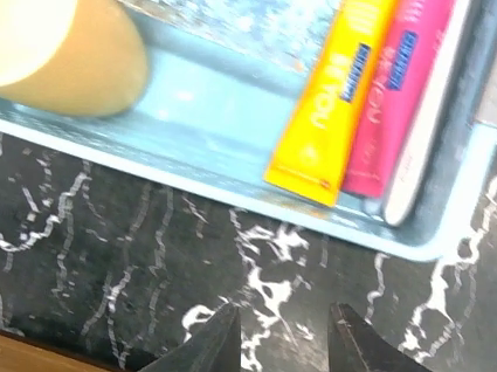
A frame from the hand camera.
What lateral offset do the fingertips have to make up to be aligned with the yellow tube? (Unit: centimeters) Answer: right: 1.4
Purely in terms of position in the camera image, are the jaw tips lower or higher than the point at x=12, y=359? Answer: higher
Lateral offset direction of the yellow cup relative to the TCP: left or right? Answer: left
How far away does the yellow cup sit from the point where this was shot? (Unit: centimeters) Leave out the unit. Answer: 22.0
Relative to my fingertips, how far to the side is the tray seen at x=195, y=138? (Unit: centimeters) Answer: left: 5.5
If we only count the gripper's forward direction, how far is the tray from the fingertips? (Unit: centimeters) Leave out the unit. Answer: 17.6
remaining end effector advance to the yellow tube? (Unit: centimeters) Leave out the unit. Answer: 14.5
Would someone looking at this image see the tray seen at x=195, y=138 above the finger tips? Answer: yes
